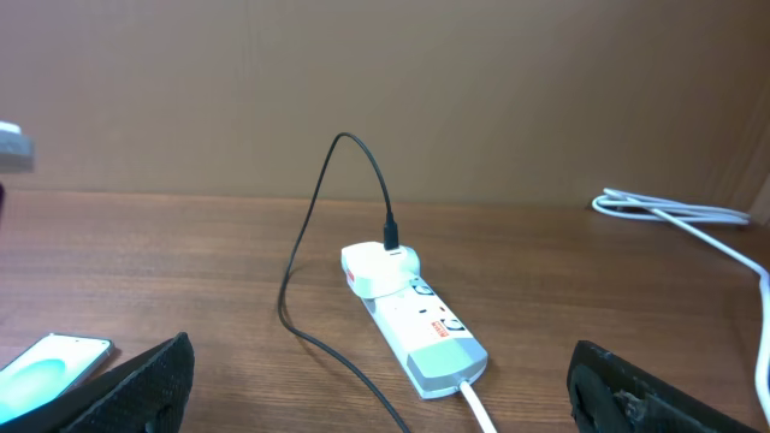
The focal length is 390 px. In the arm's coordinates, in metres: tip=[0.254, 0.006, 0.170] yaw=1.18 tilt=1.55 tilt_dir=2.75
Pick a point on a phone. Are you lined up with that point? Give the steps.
Phone: at (63, 359)
Spot straight below the gripper: below the image
Gap right in the image ≈ -0.260 m
Gap up in the image ≈ 0.162 m
Image right, in the arm's axes = (cos(yaw), sin(yaw)) = (cos(1.18), sin(1.18)) = (0.381, 0.925)
Image up, in the arm's axes = (-sin(yaw), cos(yaw)) = (-0.925, 0.381)
Move = gap right · image right + gap up · image up = -0.260 · (0.381, 0.925) + 0.162 · (-0.925, 0.381) = (-0.249, -0.179) m
New position = tip + move = (0.254, 0.006) + (-0.249, -0.179) = (0.005, -0.173) m
Distance to move = √((-0.249)² + (-0.179)²) = 0.307 m
Lined up (within 0.02 m)? 0.307 ≥ 0.02, so no
